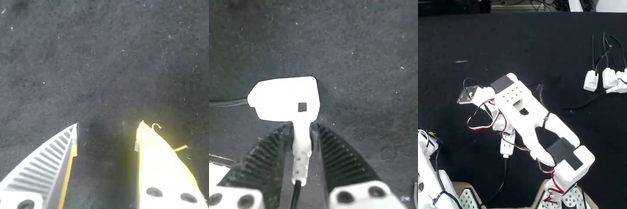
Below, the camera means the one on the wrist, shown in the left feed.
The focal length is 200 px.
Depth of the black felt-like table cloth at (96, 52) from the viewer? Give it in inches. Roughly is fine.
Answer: About 5in
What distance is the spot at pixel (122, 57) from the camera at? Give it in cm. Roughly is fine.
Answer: About 13cm
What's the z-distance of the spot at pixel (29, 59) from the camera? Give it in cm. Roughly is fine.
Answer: About 12cm
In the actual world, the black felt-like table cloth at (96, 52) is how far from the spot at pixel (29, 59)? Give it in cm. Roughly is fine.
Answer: About 4cm
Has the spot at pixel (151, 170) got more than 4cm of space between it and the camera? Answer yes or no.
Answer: Yes
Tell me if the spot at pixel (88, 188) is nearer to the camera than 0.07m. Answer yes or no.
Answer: No
